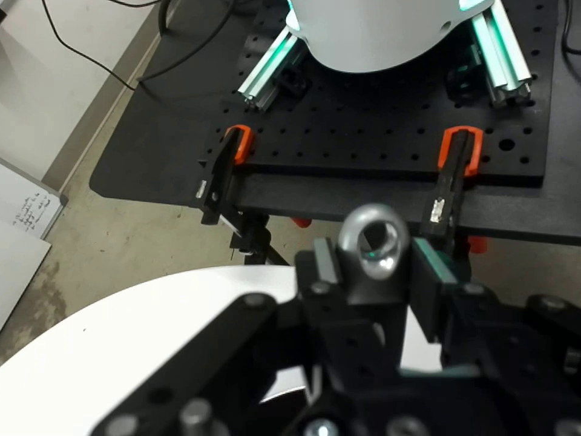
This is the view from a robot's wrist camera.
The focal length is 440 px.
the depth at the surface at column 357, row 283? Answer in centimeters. 15.9 centimeters
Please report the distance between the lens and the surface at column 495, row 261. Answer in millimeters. 1078 millimeters
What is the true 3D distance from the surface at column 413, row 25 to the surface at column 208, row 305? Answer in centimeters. 31.4 centimeters
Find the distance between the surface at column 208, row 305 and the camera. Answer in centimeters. 44.7 centimeters
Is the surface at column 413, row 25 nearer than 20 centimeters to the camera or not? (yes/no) no
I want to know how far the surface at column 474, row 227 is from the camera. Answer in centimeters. 33.0 centimeters
